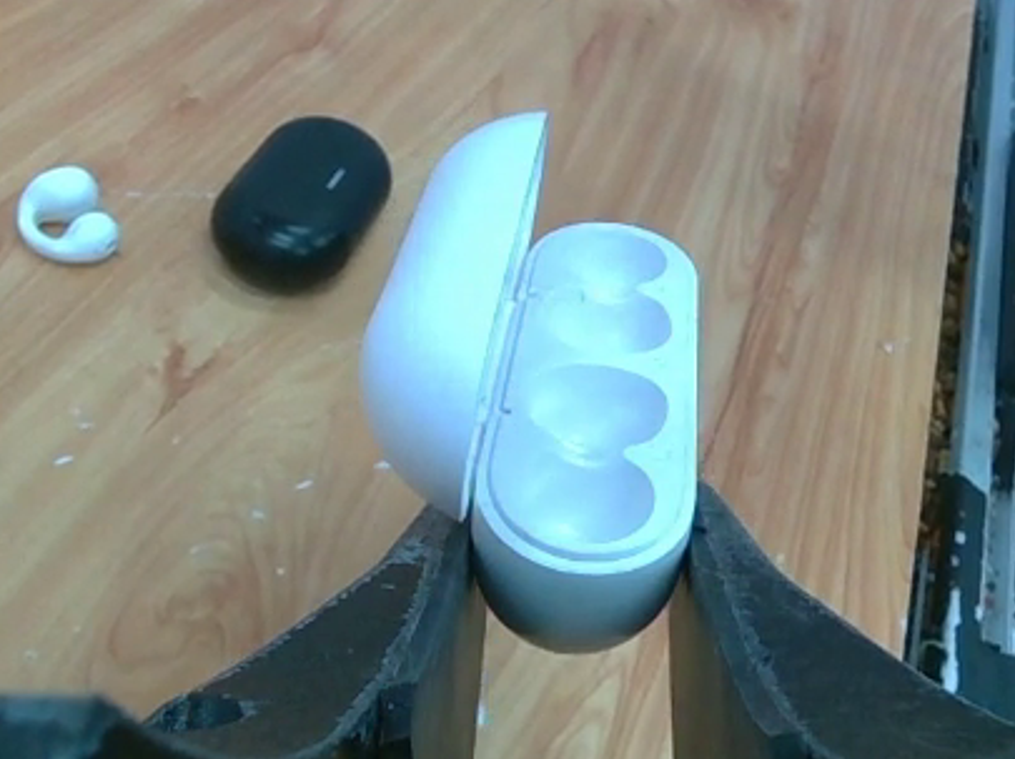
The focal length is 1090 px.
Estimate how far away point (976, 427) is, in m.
0.37
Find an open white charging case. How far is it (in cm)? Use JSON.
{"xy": [552, 402], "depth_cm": 12.3}
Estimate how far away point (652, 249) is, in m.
0.14
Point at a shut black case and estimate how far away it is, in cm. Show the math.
Position in the image: (299, 201)
Opposite edges: (246, 163), (356, 242)
Size in pixels = sqrt((356 - 246)**2 + (242 - 163)**2) = 135 px
Actual size ~ 3.8 cm
Distance = focal length * actual size / size in pixels = 1090 * 3.8 / 135 = 30.7 cm
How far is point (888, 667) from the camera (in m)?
0.09
